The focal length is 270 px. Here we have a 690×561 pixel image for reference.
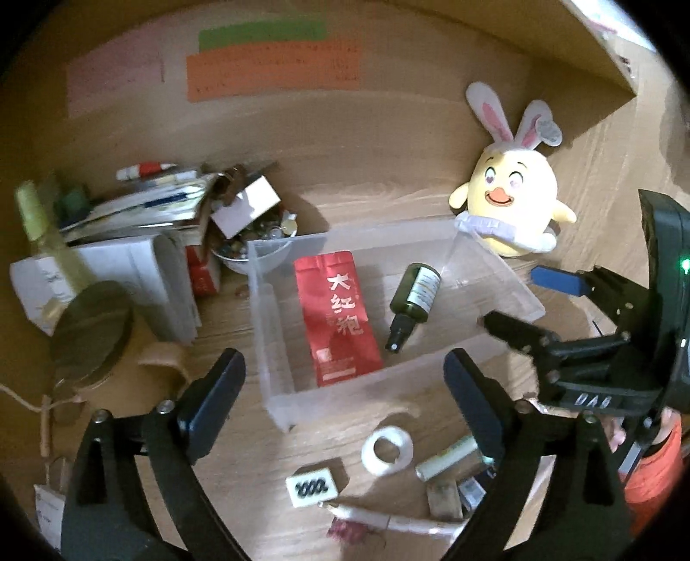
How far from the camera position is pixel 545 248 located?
29.6 centimetres

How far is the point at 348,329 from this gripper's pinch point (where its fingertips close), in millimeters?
91

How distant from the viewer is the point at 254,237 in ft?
0.91

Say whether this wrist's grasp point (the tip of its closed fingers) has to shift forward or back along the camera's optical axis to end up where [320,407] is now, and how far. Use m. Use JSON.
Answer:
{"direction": "forward", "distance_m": 0.041}

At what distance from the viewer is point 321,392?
0.15 metres

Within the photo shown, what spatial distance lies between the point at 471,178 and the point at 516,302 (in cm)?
24.9

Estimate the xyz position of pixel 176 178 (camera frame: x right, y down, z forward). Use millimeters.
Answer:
(-181, -108, 228)

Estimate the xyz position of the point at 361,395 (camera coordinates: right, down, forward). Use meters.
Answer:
(0.012, 0.086, 0.182)

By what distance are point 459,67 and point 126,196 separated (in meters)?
0.46

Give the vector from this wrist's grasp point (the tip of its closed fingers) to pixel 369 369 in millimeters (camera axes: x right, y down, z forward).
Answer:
(20, 38, 73)

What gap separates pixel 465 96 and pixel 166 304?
469 millimetres

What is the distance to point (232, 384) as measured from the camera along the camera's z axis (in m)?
0.09

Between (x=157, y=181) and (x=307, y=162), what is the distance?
19.1cm

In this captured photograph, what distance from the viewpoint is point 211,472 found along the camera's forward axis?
15.4 cm

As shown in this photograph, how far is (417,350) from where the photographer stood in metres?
0.26

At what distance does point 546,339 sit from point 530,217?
26.5 cm

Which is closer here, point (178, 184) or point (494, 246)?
point (178, 184)

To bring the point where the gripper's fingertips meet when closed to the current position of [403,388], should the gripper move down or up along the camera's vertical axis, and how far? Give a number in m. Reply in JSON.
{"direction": "down", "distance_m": 0.059}

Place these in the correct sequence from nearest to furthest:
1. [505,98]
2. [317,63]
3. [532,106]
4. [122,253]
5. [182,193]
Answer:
1. [122,253]
2. [182,193]
3. [317,63]
4. [532,106]
5. [505,98]

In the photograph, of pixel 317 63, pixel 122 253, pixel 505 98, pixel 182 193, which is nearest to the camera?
pixel 122 253

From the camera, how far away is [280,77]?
0.23 meters

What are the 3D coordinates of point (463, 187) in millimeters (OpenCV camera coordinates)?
(206, -159, 408)

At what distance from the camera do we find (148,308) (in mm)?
187

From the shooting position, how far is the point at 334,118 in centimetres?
29.2

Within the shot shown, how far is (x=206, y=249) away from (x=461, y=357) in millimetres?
270

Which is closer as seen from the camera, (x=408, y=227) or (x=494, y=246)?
(x=408, y=227)

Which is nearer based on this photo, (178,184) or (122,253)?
(122,253)
